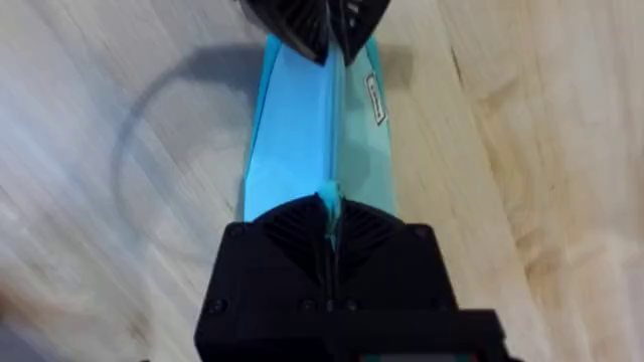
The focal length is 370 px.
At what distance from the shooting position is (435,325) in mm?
97

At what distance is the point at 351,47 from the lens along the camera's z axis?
0.204m

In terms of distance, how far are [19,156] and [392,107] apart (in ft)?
0.879

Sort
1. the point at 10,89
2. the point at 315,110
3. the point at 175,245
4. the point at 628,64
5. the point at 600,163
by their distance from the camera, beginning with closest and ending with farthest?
1. the point at 315,110
2. the point at 10,89
3. the point at 175,245
4. the point at 628,64
5. the point at 600,163

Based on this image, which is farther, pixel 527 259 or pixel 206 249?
pixel 527 259

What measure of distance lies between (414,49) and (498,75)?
0.077 m

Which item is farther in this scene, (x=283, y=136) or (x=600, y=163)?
(x=600, y=163)

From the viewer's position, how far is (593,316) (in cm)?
41.1

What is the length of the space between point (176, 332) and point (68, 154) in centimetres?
17.2

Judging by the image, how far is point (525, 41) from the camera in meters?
0.292

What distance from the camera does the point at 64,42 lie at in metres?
0.235

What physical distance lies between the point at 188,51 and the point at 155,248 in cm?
15.4

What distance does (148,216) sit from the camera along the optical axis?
11.11 inches

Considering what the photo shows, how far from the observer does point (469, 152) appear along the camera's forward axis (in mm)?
315

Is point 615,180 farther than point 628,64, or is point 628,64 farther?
point 615,180

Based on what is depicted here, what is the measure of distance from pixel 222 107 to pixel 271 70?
0.048 meters

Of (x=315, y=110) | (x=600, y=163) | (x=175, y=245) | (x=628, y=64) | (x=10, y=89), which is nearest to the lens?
(x=315, y=110)

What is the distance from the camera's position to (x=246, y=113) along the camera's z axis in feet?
0.886

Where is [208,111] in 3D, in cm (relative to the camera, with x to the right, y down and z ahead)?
(-8.5, -4.7, 26.5)

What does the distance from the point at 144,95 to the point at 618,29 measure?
37.6 cm

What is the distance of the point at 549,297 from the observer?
38.9 centimetres

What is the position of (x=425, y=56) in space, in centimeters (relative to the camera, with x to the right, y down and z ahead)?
(7.5, -9.1, 28.1)

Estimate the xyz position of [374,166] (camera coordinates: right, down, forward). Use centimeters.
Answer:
(3.0, -0.6, 23.2)
